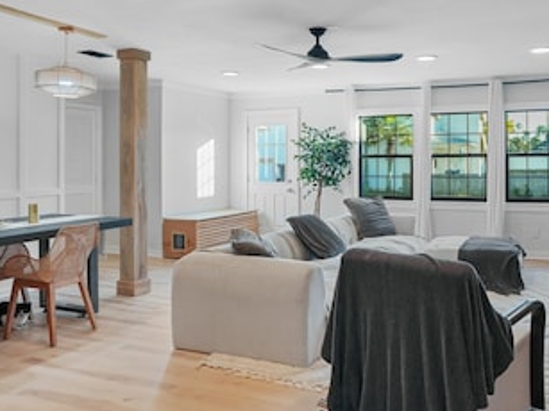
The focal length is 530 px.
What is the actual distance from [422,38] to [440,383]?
320 centimetres

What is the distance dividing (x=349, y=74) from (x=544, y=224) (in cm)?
317

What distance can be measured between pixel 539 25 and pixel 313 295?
2788 millimetres

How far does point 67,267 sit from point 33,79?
2.65 metres

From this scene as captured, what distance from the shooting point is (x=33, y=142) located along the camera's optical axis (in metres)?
6.01

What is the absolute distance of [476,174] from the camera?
6869 millimetres

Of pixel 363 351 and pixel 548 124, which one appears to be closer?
pixel 363 351

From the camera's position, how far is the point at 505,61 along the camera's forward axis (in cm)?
544

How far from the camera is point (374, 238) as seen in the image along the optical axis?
583 cm

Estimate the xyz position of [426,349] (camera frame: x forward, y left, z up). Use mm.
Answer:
(2230, -650, -600)

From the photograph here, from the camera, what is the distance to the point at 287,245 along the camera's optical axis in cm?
454

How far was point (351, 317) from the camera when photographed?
8.25 ft

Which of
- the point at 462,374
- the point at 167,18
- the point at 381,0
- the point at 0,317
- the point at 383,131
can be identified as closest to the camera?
the point at 462,374

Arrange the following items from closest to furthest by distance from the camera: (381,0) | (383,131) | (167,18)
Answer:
1. (381,0)
2. (167,18)
3. (383,131)

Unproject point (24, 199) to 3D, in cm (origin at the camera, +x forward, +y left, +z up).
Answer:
(598, 261, 10)

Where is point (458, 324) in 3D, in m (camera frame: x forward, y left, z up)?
(2.15, -0.77, -0.48)

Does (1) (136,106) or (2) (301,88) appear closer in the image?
(1) (136,106)

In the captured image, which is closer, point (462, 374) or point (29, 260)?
point (462, 374)

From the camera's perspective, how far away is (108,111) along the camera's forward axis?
7559 mm

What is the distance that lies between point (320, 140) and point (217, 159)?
1786 millimetres

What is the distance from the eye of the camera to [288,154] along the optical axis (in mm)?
8265

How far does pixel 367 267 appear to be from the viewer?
2380 mm

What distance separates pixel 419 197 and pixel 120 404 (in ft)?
16.5
